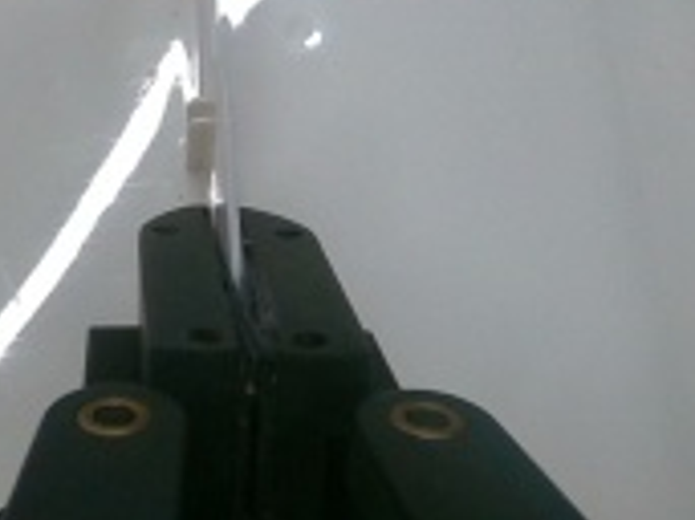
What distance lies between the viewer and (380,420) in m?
0.082

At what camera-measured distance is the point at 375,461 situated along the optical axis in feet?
0.251

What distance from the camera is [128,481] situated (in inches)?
2.72

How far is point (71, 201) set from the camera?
176 mm

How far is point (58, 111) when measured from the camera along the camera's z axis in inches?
7.20

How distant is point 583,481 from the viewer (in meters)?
0.176

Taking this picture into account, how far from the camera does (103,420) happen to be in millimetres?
79

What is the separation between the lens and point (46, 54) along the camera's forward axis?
0.615 ft

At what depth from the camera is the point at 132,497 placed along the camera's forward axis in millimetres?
67
